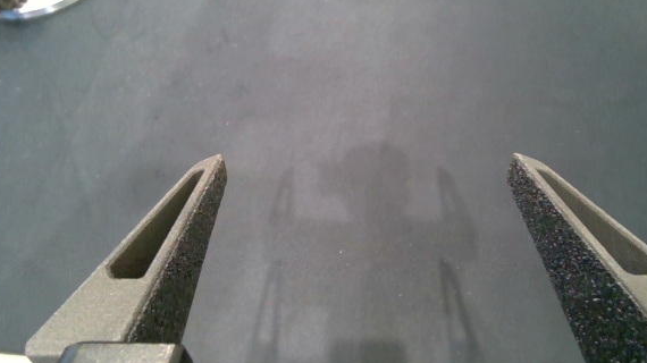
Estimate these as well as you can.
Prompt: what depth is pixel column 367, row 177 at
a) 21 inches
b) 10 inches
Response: b

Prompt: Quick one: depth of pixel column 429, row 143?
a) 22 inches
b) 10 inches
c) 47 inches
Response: b

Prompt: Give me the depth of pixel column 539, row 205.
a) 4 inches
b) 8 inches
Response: a

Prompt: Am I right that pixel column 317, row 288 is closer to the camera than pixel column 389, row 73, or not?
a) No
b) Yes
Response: b

